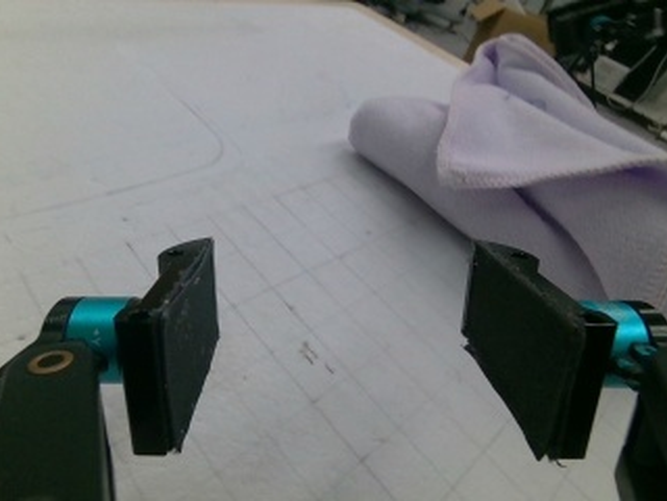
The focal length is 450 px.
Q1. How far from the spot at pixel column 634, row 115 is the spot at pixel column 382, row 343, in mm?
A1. 3390 mm.

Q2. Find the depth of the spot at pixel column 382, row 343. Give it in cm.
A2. 18.3 cm.

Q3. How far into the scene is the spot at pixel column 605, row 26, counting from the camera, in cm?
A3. 29.8 cm.

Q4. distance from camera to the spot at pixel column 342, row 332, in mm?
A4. 180 mm.

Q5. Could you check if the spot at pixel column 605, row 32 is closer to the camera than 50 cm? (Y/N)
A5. Y.

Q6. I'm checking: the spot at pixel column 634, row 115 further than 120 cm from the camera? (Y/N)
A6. Y.

